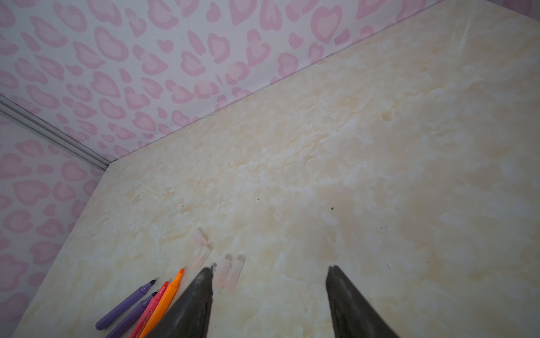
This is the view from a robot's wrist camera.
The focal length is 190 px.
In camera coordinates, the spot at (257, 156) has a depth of 39.1 cm.
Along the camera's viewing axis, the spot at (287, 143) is 37.4 cm out.
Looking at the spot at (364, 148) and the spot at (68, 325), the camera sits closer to the spot at (364, 148).
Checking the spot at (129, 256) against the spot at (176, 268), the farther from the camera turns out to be the spot at (129, 256).
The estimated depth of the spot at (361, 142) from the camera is 30.5 cm.
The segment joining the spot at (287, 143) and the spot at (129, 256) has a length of 39.7 cm.
